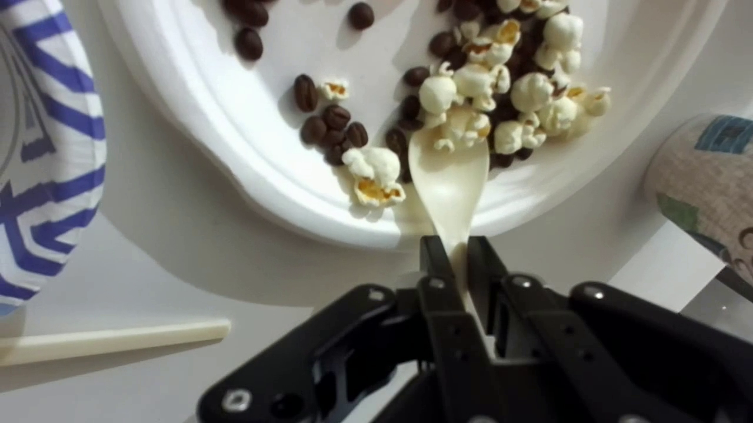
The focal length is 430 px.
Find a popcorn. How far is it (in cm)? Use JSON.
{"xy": [372, 162], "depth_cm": 17.1}
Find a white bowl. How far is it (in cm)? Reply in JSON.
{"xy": [223, 96], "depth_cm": 14.1}
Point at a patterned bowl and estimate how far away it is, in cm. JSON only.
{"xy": [53, 150], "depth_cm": 10.9}
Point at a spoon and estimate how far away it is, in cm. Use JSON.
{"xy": [450, 174], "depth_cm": 18.1}
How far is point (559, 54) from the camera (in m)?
0.174
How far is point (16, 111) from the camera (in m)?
0.124
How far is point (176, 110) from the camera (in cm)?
13.5
